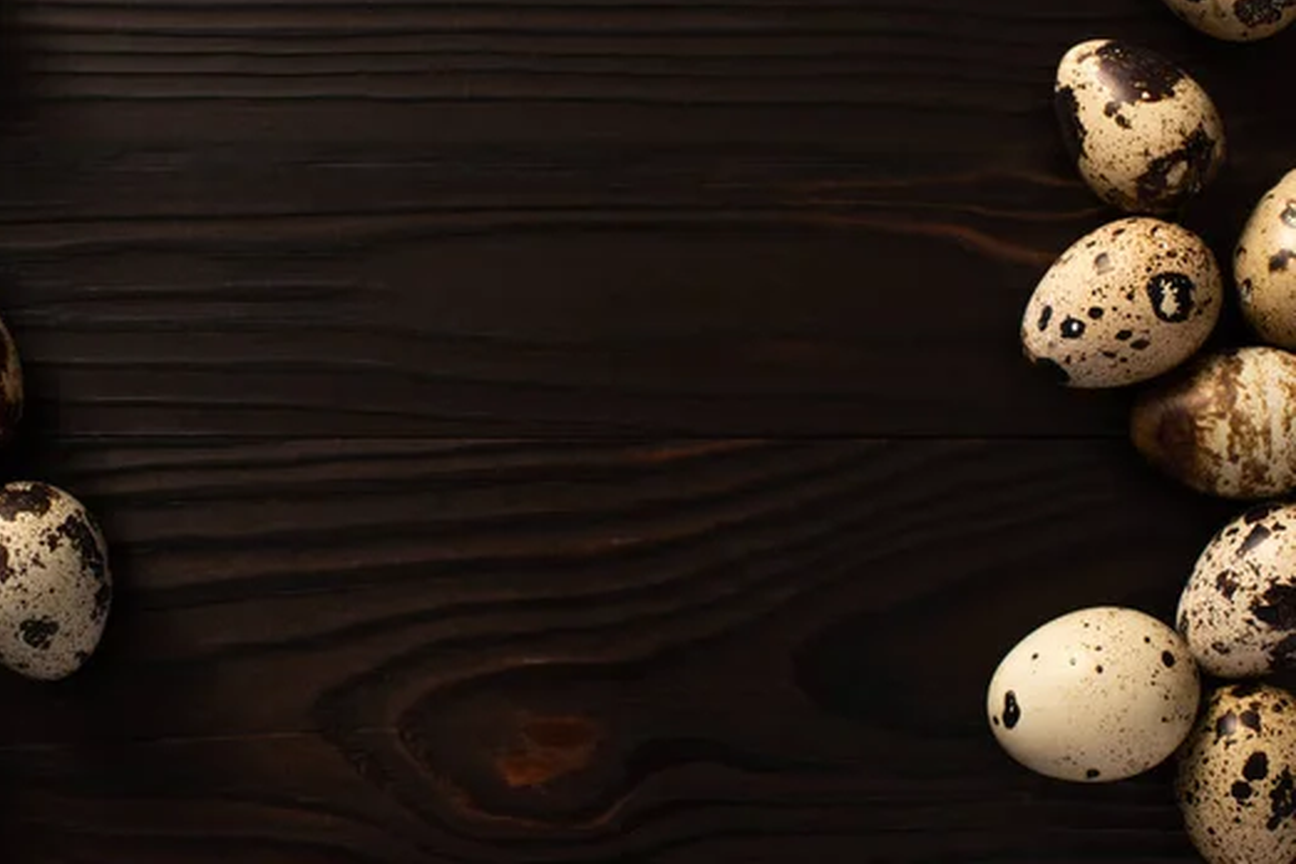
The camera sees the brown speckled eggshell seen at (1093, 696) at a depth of 45 cm.
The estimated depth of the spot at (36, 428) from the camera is 47 cm.
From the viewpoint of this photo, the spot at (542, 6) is 48 cm away.
